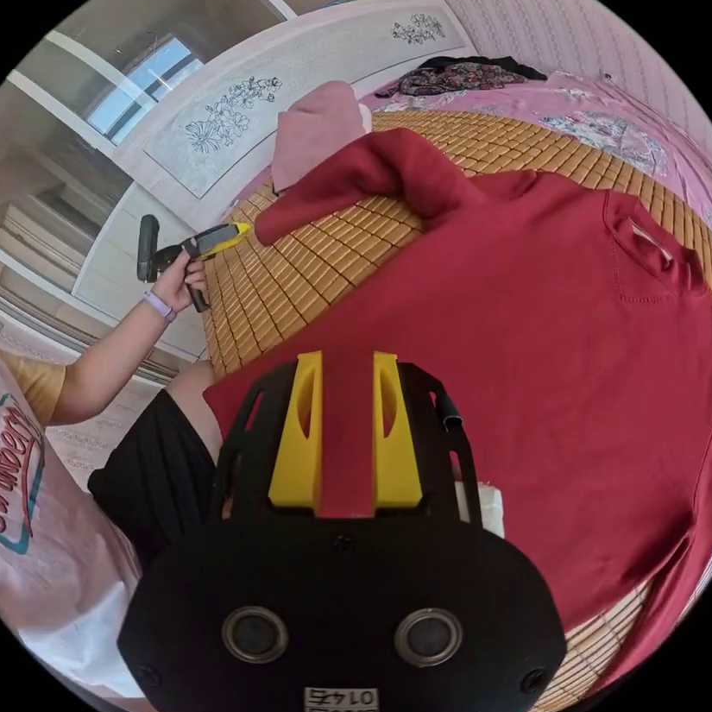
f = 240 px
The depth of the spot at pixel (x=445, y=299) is 22.7 cm.
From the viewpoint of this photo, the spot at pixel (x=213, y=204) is 73.2 cm away.
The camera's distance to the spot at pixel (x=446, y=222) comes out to 24.2 cm.
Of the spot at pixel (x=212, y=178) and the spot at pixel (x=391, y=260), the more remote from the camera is the spot at pixel (x=212, y=178).
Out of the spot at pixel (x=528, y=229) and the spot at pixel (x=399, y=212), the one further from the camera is the spot at pixel (x=399, y=212).
